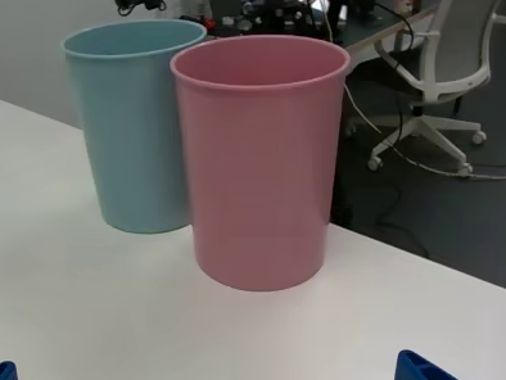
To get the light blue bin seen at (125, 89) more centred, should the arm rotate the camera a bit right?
no
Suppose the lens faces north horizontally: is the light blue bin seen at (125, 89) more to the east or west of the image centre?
west
